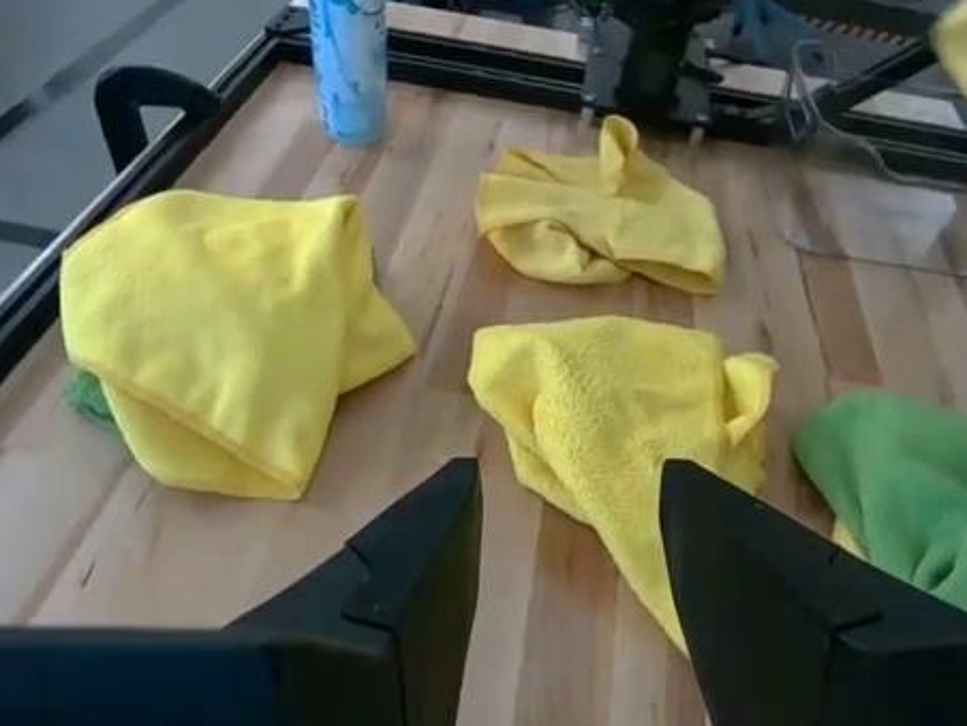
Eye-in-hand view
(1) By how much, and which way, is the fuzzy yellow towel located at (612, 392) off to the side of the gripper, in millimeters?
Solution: For the fuzzy yellow towel located at (612, 392): 40 mm to the right.
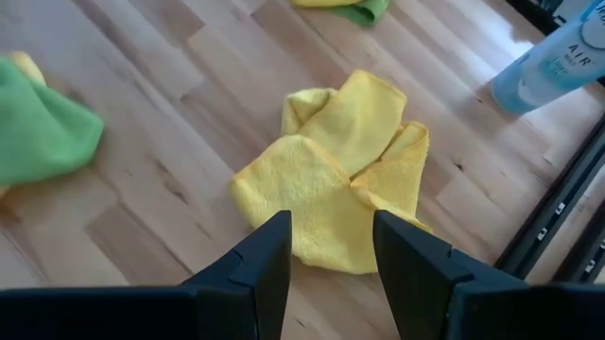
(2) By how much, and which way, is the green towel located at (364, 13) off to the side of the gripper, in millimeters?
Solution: For the green towel located at (364, 13): 54 mm to the right.
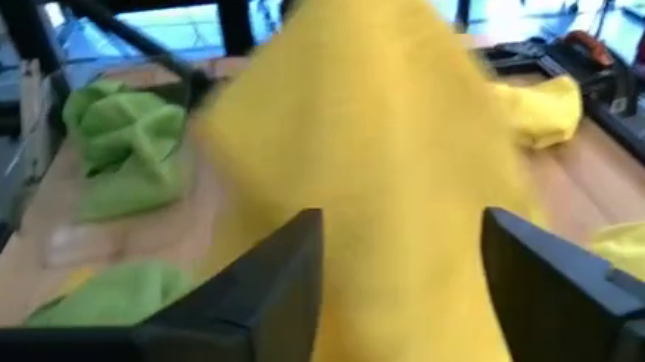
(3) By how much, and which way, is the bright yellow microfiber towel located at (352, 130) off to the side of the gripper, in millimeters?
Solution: For the bright yellow microfiber towel located at (352, 130): 14 mm to the left.
